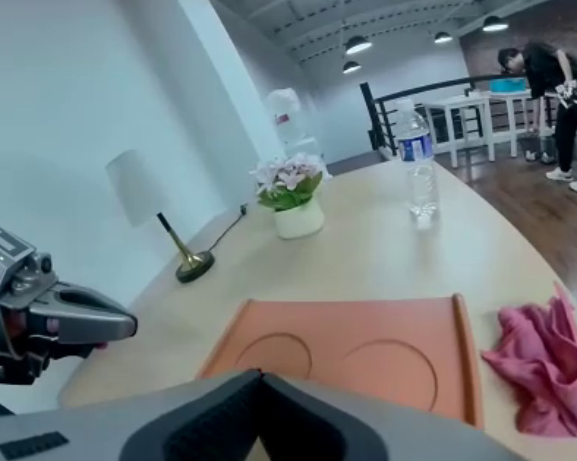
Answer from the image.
The camera depth at the spot at pixel (299, 322) is 0.224m.
Of the two, the spot at pixel (254, 167) and the spot at pixel (195, 170), the farther is the spot at pixel (254, 167).
The distance separating the spot at pixel (299, 322) and the spot at pixel (246, 116) is roughly 1.320m.
Measured from the camera, the spot at pixel (135, 313) is 0.527m away.
The nearer to the camera, of the spot at pixel (359, 94) and the spot at pixel (207, 62), is the spot at pixel (207, 62).
The picture puts the spot at pixel (246, 116) at a depth of 1.254m.
